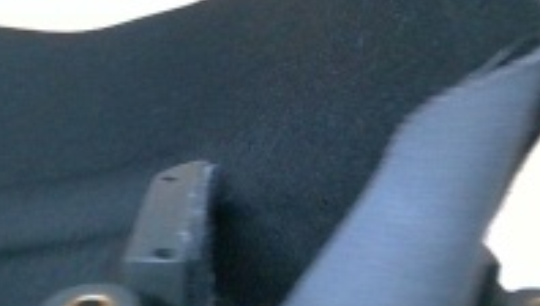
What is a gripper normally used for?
Grasping and holding objects
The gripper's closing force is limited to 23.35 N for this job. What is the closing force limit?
The closing force limit is 23.35 N.
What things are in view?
Dark fabric, a blue-grey strip, a grey gripper part with holes
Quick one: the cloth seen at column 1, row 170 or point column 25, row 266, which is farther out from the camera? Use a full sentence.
Of point column 25, row 266 and the cloth seen at column 1, row 170, the one farther from the camera is the cloth seen at column 1, row 170.
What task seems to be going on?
The gripper seems to be handling or moving near some fabric.
